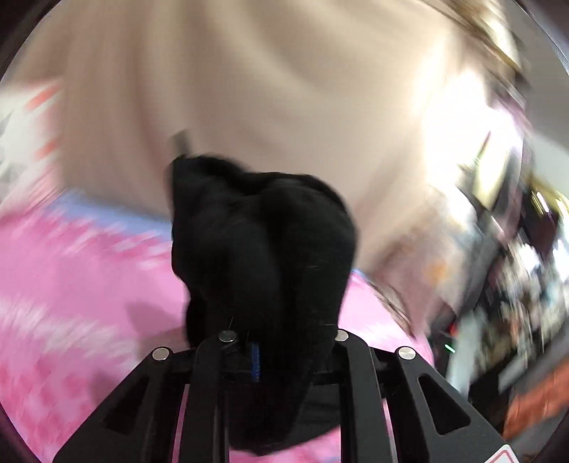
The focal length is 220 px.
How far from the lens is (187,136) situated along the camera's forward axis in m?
0.43

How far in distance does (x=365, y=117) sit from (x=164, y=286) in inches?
24.98

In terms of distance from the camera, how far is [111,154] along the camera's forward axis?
407 millimetres

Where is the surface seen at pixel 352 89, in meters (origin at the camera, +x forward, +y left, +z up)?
(0.425, -0.171, 0.370)

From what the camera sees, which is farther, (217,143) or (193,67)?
(217,143)

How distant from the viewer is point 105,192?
476mm

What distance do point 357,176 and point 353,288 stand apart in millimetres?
394

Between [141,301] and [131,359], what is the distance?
0.398 ft

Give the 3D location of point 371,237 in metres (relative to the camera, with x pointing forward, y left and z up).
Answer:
(0.859, -0.366, 0.008)

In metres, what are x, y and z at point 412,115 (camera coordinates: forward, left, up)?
(0.516, -0.407, 0.388)

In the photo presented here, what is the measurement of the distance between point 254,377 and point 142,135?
0.55 m

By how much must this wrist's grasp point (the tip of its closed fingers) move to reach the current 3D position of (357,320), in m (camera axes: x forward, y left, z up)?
(0.461, -0.220, -0.206)

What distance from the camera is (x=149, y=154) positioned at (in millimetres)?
439

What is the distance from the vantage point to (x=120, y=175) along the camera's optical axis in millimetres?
455

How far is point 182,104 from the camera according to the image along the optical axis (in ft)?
1.22

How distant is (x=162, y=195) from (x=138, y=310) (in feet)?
1.12

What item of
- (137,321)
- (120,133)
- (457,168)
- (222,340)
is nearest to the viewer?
(222,340)

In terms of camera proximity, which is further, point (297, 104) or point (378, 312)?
point (378, 312)

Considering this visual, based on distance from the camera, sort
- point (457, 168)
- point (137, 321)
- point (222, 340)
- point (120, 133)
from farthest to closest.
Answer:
point (457, 168) → point (120, 133) → point (137, 321) → point (222, 340)

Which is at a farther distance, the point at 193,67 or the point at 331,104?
the point at 331,104

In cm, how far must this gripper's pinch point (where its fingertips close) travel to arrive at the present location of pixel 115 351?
30.5

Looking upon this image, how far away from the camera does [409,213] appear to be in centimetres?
81.0

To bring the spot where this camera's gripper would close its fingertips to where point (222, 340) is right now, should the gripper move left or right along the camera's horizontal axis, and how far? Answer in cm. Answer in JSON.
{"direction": "left", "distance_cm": 2.5}

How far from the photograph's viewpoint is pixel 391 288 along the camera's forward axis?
85.0 cm

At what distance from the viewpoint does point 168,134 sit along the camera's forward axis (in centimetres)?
41.4

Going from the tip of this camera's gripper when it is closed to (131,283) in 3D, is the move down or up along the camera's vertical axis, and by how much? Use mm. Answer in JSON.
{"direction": "down", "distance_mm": 51}

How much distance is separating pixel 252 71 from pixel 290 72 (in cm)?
8.2
